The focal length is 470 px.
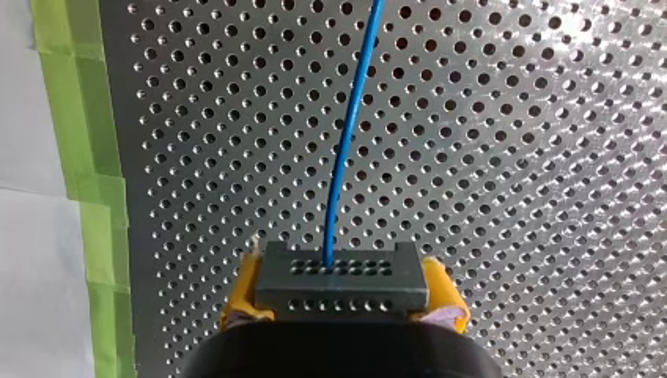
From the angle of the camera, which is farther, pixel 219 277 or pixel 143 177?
pixel 219 277

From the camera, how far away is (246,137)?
14.44 inches

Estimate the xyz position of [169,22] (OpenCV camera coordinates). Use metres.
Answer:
(-0.117, -0.127, 0.336)

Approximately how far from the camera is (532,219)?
0.378m

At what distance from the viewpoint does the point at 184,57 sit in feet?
1.132

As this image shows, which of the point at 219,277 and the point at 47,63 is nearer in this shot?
the point at 47,63

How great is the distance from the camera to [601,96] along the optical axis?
337mm

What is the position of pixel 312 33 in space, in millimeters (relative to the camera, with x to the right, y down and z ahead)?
(-16, -118, 333)

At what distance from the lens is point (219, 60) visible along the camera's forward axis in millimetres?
344

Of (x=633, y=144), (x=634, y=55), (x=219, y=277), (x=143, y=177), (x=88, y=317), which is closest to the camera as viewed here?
(x=634, y=55)

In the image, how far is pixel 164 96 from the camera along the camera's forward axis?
360mm

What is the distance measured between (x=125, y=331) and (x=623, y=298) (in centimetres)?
45.1

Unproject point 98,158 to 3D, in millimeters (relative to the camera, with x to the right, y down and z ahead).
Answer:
(-191, -35, 383)

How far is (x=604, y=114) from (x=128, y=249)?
396mm

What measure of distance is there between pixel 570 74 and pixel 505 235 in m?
0.132

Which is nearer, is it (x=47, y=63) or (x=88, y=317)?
(x=47, y=63)

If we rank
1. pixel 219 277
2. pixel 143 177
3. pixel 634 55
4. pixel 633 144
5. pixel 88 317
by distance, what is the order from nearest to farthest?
pixel 634 55
pixel 633 144
pixel 143 177
pixel 219 277
pixel 88 317

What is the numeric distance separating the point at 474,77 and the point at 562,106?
6.7 centimetres

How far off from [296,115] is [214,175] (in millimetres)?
84

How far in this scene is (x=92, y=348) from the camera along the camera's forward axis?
46.8 cm

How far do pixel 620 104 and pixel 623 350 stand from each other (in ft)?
0.740

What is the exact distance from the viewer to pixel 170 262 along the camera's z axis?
16.56 inches

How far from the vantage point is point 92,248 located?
1.373 feet
